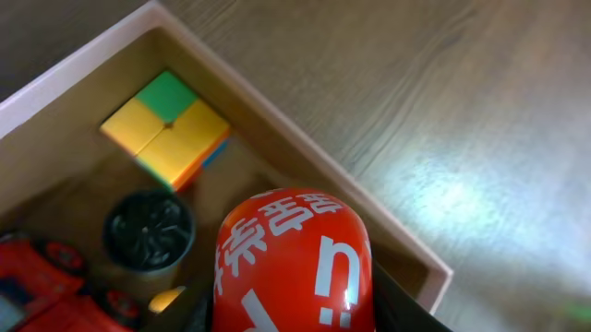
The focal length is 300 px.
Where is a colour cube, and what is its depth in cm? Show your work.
Location: (167, 127)
Edge pixels: (138, 161), (199, 97)
Apparent size = √((199 − 138)² + (161 − 97)²) = 88 px
True size ≈ 5.0 cm
Depth = focal length × true size / apparent size = 300 × 5.0 / 88 = 17.0 cm
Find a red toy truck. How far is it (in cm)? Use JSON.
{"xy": [46, 304], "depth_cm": 13.7}
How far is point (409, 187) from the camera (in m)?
0.268
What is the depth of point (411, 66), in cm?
29.6
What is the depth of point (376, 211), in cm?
14.4
